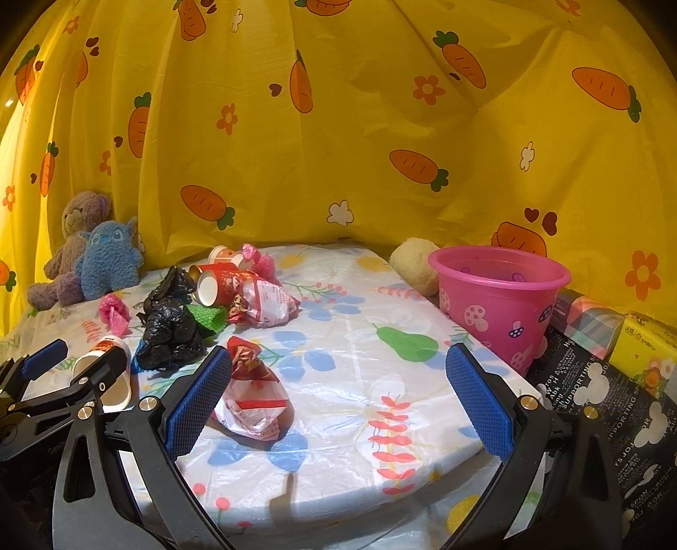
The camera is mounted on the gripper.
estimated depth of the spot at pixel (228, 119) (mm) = 522
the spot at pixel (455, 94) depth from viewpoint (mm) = 498
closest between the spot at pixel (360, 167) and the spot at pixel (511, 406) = spot at pixel (511, 406)
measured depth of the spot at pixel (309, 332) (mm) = 341
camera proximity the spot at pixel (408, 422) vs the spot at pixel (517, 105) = spot at pixel (408, 422)
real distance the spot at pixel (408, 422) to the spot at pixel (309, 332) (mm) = 184
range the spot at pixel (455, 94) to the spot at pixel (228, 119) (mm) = 578
